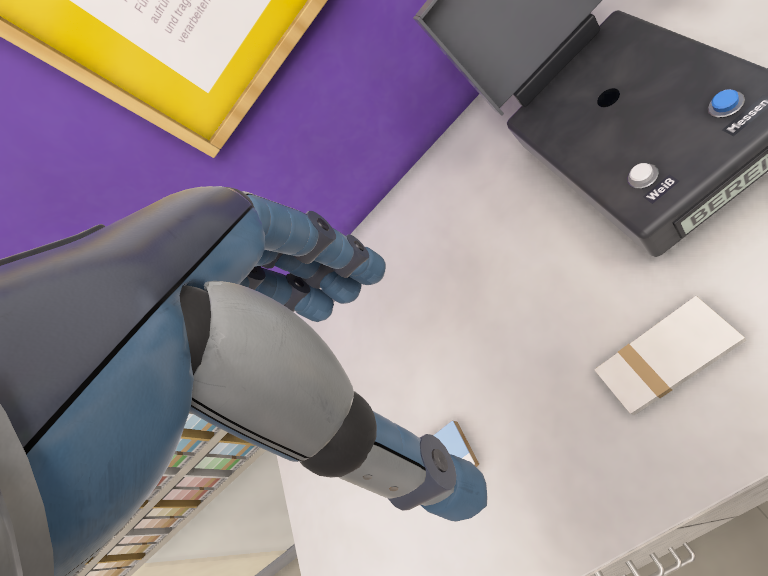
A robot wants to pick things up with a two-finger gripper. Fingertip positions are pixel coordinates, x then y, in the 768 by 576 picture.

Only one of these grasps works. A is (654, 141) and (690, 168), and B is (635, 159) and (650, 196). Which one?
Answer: B

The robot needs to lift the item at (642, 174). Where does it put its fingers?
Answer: [[635, 161], [652, 193]]

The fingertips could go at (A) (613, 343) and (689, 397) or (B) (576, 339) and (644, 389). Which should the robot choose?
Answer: A

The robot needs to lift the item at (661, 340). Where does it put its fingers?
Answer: [[637, 328], [697, 389]]

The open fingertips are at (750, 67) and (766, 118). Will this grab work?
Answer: No

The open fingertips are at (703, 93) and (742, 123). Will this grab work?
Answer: Yes

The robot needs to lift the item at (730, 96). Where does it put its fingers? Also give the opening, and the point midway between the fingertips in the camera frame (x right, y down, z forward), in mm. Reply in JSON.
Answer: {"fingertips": [[700, 119], [754, 89]], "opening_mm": 44, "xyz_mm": [319, -170, 416]}

